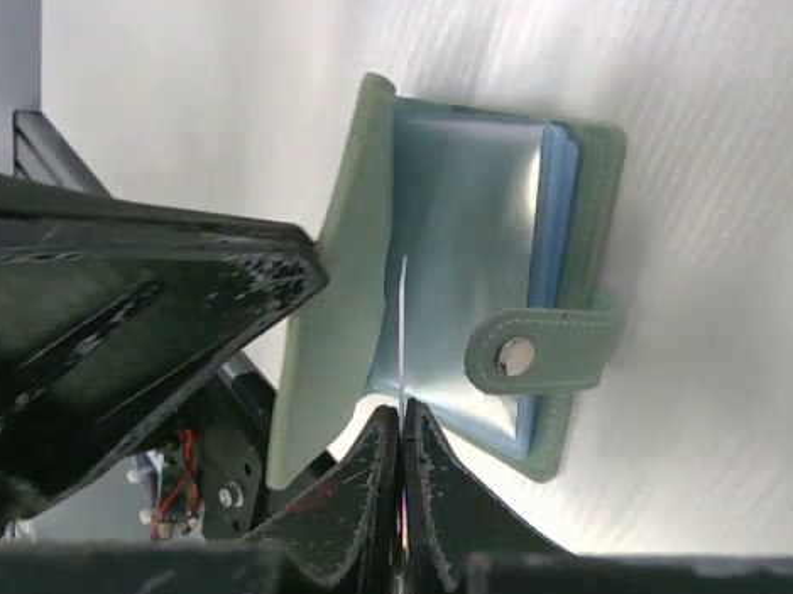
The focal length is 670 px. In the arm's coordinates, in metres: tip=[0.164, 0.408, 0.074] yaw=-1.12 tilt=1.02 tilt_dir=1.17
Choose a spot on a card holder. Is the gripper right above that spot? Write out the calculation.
Card holder: pixel (525, 334)
Spot straight below the gripper: (562, 372)
Error right in the image ≈ 0.016 m (as if seen from straight overhead; perspective puts the point's pixel left of the landing spot)
Error up in the image ≈ 0.018 m
Image right, in the arm's axes = (cos(yaw), sin(yaw)) = (cos(-1.12), sin(-1.12)) = (0.436, -0.900)
Image up, in the arm's axes = (-sin(yaw), cos(yaw)) = (0.900, 0.436)
Move = error right × image right + error up × image up = 0.016 × (0.436, -0.900) + 0.018 × (0.900, 0.436) = (0.023, -0.007) m
New position = tip + move = (0.164, 0.408) + (0.023, -0.007) = (0.187, 0.401) m
Length of the move = √(0.023² + (-0.007)²) = 0.024 m
Lined up (within 0.02 m)? 0.024 ≥ 0.02, so no
